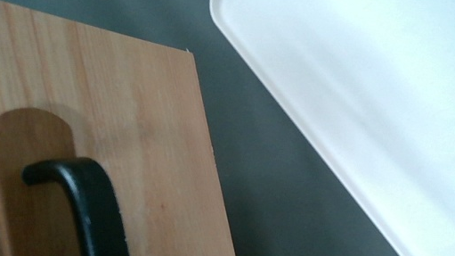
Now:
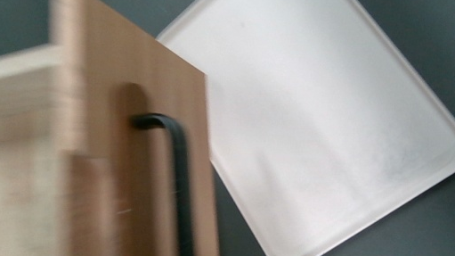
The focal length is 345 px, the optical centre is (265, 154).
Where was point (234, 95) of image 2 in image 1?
[324, 36]
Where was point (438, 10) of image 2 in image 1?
out of view
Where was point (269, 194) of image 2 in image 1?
[397, 172]
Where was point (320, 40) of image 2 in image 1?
out of view
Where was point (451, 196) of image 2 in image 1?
out of view
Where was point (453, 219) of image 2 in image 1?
out of view
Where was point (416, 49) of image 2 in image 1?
out of view
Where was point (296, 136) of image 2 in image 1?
[432, 79]
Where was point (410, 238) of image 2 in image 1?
out of view
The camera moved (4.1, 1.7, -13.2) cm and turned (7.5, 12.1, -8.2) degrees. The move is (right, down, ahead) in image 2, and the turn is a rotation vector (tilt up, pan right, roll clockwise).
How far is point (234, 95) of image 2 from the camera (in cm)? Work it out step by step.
Same point in image 1: (324, 36)
Lens distortion: small
Without the rotation = (324, 36) rotated by (-7.5, -12.1, 8.2) degrees = (262, 90)
Shift in x = 262 - 234 = 28 px
Pixels from centre = 262 - 265 = -3 px
Depth = (focal length * move right - pixels from centre * move ahead) / shift = (345 * 4.1 - (-3) * (-13.2)) / 28 = (1414.5 - 39.6) / 28 = 1374.9 / 28 = 49.1 cm
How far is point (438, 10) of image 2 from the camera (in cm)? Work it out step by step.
Same point in image 1: out of view, so can't triangulate
Depth by eye ≈ 40.7 cm
